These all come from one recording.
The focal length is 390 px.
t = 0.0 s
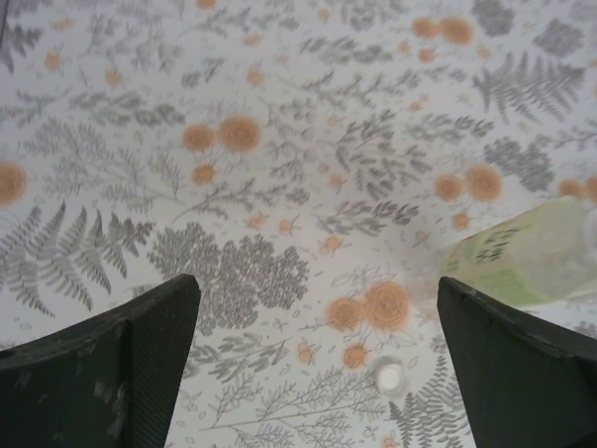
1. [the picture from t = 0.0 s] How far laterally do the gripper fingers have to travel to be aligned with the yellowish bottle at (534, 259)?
Right 11.7 cm
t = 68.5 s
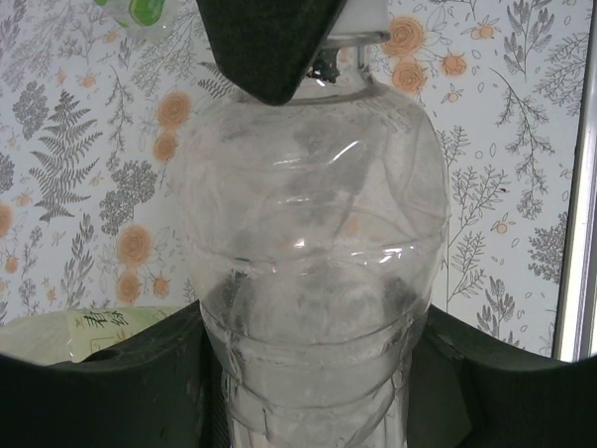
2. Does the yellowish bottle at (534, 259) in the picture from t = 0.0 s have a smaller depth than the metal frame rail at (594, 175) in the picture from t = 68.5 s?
Yes
